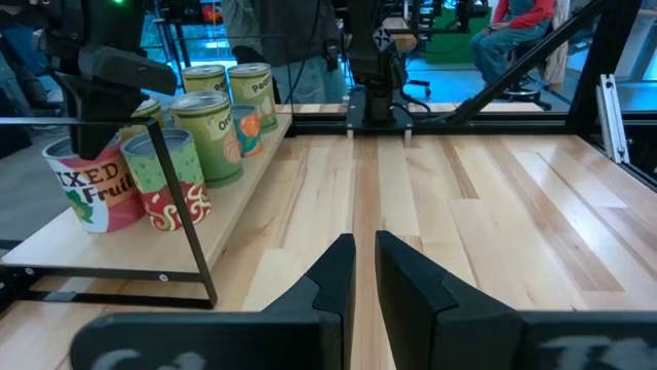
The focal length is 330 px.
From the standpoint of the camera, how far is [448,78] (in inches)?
137.54

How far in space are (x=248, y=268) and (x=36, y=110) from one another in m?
3.696

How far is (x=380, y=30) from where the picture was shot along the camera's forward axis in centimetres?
55.9

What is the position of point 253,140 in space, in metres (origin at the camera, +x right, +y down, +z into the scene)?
(-0.110, -0.067, 0.464)

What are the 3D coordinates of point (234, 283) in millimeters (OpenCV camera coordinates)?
(-97, 95, 333)

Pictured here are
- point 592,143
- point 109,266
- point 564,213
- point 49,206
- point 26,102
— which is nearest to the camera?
point 109,266

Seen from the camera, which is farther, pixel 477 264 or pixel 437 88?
pixel 437 88

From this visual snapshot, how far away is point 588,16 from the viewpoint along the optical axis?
0.507 meters

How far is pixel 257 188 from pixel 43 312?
0.870 feet

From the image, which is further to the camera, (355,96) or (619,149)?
(355,96)

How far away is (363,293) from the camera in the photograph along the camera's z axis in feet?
1.039

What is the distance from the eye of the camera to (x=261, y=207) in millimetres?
445

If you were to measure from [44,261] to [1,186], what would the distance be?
2604mm

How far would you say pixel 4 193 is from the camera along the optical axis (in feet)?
6.701

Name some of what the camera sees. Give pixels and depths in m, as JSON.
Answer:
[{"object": "shelf", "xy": [124, 251], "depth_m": 0.309}]

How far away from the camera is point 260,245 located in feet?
1.247

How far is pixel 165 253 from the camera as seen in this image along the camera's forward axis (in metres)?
0.306

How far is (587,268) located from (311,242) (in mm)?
287
